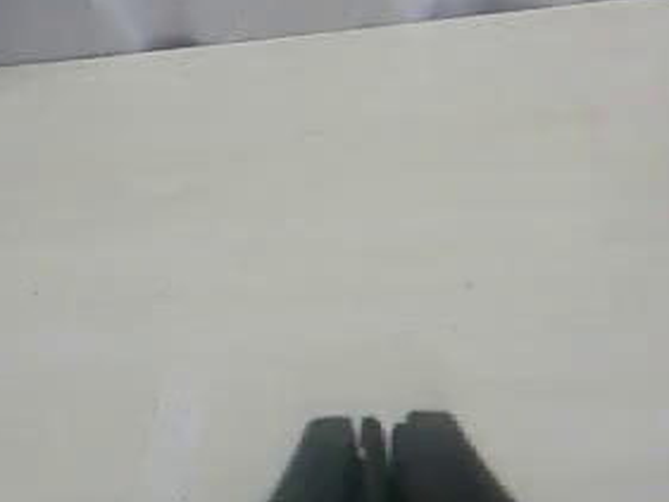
closer to viewer the point at (36, 255) vs the point at (555, 369) - the point at (555, 369)
the point at (51, 103) range from camera - 649 mm
the point at (389, 122)–the point at (555, 369) distance - 210 mm
farther from viewpoint the point at (565, 289) vs the point at (532, 74) - the point at (532, 74)
